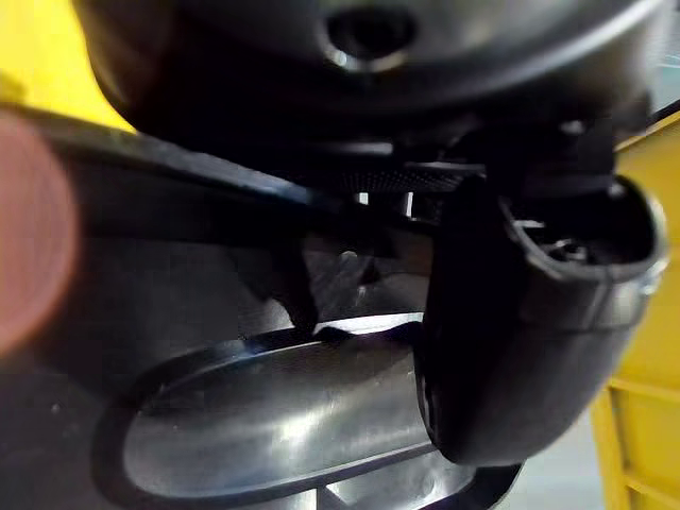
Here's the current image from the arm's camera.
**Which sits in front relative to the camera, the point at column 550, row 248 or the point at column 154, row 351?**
The point at column 550, row 248.

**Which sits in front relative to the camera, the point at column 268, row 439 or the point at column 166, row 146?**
The point at column 166, row 146.

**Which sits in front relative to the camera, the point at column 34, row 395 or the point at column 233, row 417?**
The point at column 34, row 395.

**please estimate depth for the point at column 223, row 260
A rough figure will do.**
7 cm.

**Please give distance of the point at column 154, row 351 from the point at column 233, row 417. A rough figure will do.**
3 cm.

